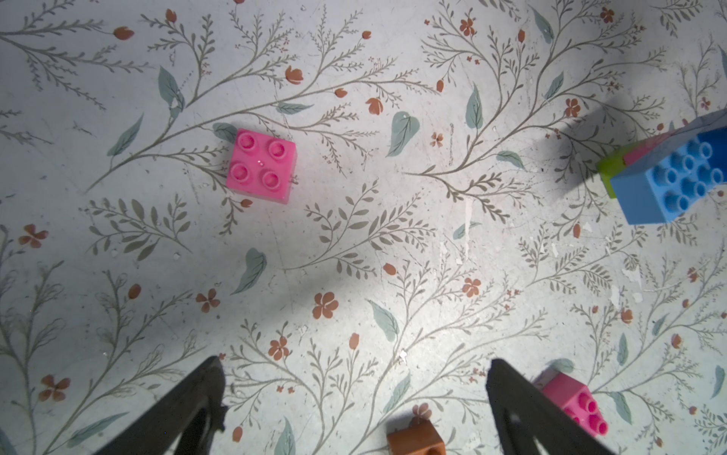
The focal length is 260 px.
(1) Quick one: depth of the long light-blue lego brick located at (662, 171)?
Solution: 14.7cm
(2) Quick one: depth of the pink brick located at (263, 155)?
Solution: 14.2cm
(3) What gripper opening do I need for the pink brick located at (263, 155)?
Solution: 3.3cm
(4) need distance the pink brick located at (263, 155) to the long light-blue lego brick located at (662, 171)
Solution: 22.9cm
